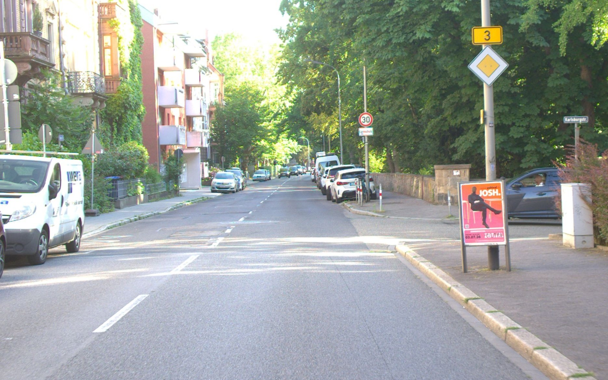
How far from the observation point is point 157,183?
56.9 m

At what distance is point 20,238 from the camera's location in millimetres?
19064

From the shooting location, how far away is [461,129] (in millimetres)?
49560

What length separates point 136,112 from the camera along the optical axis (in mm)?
60358

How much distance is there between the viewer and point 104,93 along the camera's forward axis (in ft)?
161

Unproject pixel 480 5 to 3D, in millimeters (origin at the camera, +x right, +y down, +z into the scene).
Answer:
(5922, -6165, 37449)

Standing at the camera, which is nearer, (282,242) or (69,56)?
(282,242)

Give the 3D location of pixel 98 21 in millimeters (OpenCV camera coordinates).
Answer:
(-10182, -8275, 55342)

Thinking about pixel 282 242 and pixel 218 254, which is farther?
pixel 282 242

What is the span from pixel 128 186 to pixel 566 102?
19.0 m

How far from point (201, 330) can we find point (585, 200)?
9.35 meters

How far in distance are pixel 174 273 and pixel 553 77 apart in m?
29.5

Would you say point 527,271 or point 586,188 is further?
point 586,188

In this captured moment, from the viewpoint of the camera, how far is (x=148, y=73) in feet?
228

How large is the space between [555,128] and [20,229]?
35.5 metres

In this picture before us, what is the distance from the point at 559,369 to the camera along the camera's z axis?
8.34 metres

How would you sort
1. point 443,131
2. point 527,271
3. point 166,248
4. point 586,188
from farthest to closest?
point 443,131, point 166,248, point 586,188, point 527,271

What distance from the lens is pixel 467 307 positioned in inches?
503

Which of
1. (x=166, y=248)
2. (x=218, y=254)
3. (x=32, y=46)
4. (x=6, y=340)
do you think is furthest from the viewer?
(x=32, y=46)

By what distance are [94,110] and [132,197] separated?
792cm

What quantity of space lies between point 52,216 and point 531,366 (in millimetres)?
12426

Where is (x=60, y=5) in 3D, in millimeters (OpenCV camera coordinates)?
(-10119, -7594, 46224)

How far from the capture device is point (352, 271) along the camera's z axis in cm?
1707
